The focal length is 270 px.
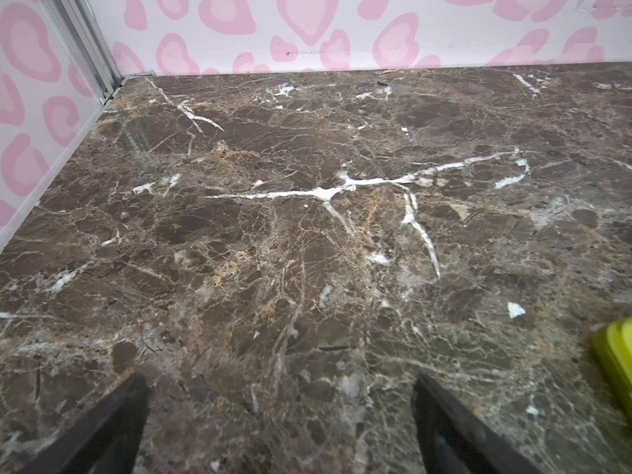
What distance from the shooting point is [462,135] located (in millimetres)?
279

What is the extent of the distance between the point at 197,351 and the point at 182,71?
38.1cm

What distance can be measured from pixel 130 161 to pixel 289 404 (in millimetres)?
245

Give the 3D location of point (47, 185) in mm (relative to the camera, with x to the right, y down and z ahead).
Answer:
(-249, -45, 221)

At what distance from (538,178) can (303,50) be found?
295mm

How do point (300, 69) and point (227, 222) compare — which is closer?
point (227, 222)

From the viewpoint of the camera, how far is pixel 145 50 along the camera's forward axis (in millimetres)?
348

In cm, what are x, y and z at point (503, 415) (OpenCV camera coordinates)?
(9.2, 8.4, 15.3)

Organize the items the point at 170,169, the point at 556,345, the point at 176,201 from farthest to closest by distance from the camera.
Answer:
the point at 170,169
the point at 176,201
the point at 556,345

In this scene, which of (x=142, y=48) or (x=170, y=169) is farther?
(x=142, y=48)

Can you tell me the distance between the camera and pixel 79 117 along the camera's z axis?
1.097ft

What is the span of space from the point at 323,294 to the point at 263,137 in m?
0.165

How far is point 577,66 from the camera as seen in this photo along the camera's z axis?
0.355 metres

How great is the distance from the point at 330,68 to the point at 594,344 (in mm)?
368

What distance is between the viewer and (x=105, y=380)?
0.468ft

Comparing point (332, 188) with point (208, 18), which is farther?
point (208, 18)

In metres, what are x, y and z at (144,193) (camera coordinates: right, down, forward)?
(-0.151, -0.036, 0.221)

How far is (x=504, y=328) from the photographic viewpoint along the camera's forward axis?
0.178 m

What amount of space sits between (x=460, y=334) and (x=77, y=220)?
29.0 centimetres

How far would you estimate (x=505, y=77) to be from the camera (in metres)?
0.340

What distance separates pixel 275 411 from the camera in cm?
14.4

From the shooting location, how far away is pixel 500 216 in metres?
0.226

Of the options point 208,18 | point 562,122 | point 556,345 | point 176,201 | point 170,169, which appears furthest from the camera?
point 208,18
